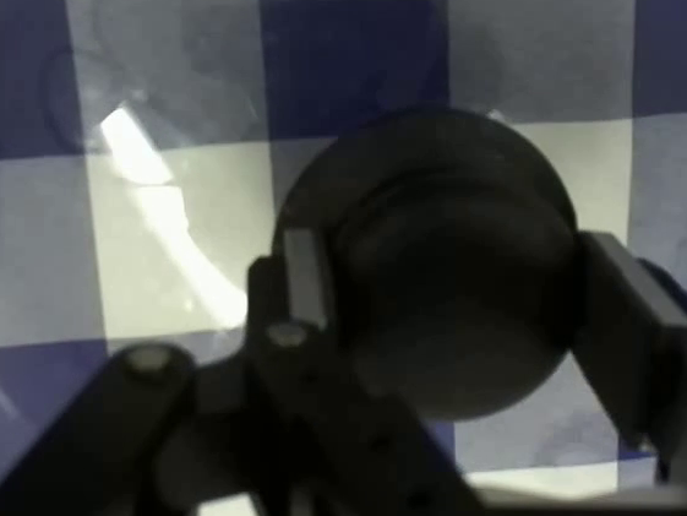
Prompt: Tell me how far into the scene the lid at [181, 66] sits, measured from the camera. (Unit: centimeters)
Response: 18.7 centimeters

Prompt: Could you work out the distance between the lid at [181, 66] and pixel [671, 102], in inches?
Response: 4.3 inches

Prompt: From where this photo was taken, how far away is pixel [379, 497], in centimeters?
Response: 9.2 centimeters

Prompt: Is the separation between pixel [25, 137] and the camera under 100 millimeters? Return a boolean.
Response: False

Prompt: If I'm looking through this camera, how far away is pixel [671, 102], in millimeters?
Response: 204 millimeters

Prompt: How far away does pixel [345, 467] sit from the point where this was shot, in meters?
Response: 0.096 meters

